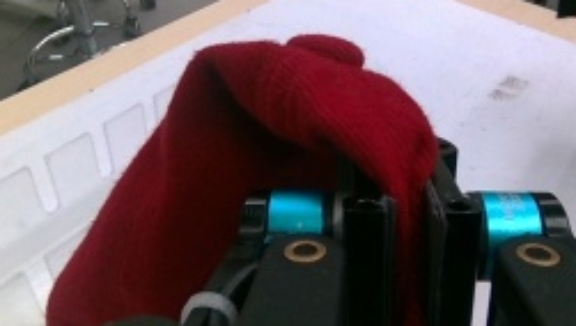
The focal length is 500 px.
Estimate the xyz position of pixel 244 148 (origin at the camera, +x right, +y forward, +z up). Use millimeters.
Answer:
(-10, 115, 3)

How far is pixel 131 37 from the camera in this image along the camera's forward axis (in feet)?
5.495

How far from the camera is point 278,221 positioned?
0.286 ft

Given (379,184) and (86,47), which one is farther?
(86,47)

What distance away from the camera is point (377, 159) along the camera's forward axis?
0.280 ft

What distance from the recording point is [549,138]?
41.2 centimetres

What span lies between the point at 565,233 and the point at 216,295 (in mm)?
56

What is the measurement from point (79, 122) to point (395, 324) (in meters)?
0.400

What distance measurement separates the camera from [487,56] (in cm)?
50.8

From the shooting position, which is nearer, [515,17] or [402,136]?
[402,136]

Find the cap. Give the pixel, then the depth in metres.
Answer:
(317, 120), 0.089 metres

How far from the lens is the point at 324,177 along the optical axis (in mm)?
111

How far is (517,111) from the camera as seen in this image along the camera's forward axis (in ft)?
1.440

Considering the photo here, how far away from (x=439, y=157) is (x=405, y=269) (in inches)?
0.93

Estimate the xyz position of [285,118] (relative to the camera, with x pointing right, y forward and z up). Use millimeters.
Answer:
(0, 94, 8)

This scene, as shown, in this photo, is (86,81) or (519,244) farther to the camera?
(86,81)

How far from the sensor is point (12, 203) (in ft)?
0.971

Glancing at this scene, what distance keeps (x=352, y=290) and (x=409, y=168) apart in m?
0.024
